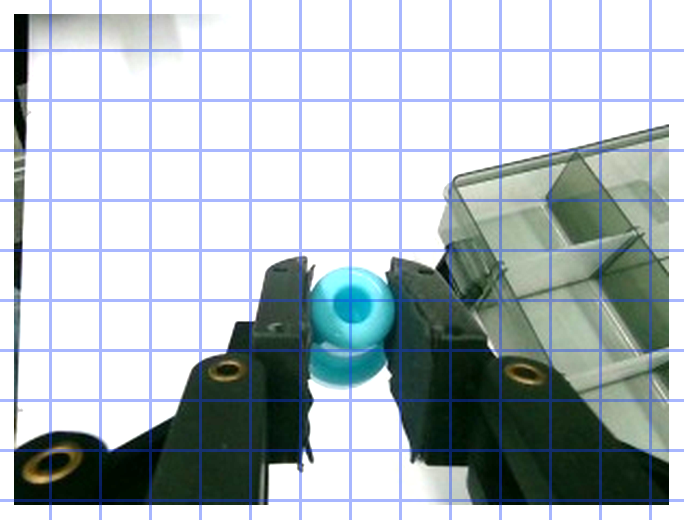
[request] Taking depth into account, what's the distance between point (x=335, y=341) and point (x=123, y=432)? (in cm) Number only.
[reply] 15.5
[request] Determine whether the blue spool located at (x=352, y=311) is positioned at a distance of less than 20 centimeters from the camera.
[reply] Yes.
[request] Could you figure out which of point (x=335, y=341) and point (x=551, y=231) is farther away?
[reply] point (x=551, y=231)
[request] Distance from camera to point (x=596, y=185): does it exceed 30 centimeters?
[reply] No.
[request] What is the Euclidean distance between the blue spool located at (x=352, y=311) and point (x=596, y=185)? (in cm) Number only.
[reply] 17.5
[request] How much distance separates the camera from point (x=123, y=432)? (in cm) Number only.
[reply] 19.9
